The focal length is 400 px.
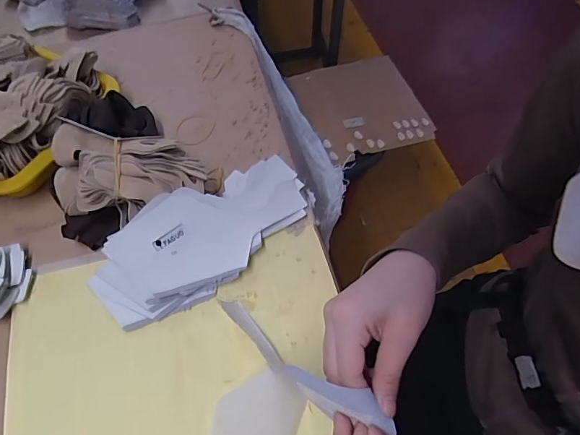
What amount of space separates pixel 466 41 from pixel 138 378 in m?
1.854

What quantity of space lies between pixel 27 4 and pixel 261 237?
63.4cm

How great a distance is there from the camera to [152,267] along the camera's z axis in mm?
383

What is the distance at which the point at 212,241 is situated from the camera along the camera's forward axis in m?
0.403

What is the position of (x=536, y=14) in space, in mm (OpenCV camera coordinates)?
(1076, -888, 1806)

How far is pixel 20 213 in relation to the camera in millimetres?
443

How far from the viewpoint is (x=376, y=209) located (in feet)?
4.588

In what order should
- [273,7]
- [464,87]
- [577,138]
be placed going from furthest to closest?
1. [464,87]
2. [273,7]
3. [577,138]

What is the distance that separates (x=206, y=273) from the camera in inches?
15.51

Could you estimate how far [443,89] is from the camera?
169.9cm

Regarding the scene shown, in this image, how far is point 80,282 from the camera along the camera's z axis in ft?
1.332

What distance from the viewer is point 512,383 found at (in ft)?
1.354

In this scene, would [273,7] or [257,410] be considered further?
[273,7]

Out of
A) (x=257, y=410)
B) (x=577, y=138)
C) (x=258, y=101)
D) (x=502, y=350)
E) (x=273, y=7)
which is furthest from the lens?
(x=273, y=7)

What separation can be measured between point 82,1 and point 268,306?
553mm

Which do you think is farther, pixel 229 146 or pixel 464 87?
pixel 464 87

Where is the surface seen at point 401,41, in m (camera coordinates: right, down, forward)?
(0.490, -0.776, 1.811)

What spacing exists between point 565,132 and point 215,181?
334 millimetres

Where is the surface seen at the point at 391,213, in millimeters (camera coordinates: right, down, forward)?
(354, -13, 1414)

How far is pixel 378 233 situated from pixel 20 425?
3.914 ft

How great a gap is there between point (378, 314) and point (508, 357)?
24.0 cm

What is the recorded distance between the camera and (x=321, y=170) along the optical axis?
0.754 meters

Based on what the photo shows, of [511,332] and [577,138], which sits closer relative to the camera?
[577,138]
